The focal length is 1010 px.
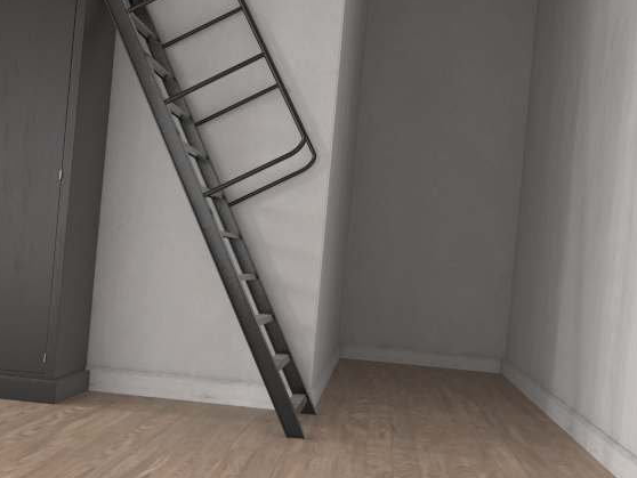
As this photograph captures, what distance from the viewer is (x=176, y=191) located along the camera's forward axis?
5.81m

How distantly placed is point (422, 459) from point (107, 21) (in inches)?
117

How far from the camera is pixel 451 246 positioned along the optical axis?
9.25 metres

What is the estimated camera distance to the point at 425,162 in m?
9.28

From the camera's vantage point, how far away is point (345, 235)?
28.2 feet

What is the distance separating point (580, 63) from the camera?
6.72 metres

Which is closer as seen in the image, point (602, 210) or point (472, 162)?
point (602, 210)

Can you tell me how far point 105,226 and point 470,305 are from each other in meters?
4.33

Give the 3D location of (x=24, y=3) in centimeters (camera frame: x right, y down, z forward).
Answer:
(-153, -123, 527)

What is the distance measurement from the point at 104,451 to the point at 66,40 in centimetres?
226

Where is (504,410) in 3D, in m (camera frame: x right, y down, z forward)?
(1.21, 1.12, 6.61)

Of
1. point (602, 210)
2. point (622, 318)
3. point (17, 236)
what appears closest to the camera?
point (622, 318)

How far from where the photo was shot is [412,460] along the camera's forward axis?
4.56m

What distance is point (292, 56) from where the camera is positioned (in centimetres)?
579

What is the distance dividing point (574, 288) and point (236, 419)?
2275 mm

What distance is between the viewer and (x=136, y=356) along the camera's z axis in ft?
19.0

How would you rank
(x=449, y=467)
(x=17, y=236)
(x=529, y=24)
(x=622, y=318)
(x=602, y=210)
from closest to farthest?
(x=449, y=467) → (x=622, y=318) → (x=17, y=236) → (x=602, y=210) → (x=529, y=24)

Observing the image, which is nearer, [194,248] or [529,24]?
[194,248]

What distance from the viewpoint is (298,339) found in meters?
5.74

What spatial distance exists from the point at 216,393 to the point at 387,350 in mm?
3705

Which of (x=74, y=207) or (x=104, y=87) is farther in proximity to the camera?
(x=104, y=87)

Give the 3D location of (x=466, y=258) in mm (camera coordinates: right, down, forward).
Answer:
(1339, 178, 9238)

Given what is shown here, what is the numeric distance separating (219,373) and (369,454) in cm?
142
